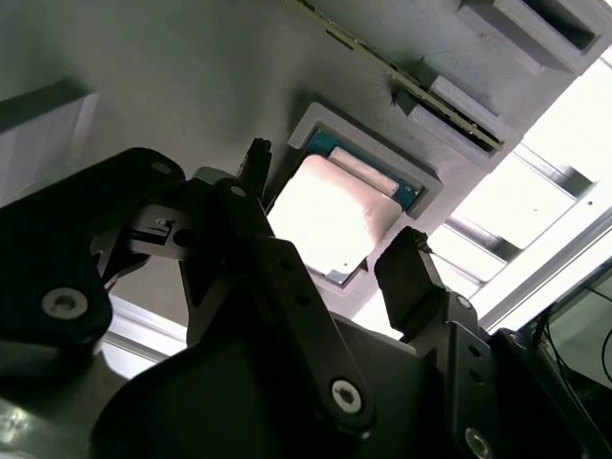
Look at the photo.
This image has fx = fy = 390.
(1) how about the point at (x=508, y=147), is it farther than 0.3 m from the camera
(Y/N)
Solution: N.
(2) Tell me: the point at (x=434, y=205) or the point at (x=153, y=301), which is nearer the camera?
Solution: point at (x=434, y=205)
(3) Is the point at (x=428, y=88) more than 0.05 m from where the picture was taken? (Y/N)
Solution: Y.
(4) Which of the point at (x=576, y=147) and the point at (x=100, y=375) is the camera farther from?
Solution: point at (x=576, y=147)
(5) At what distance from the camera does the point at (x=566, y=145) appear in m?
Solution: 0.154
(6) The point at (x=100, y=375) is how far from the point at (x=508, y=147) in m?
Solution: 0.135
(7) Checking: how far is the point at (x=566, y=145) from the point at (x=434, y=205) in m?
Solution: 0.056
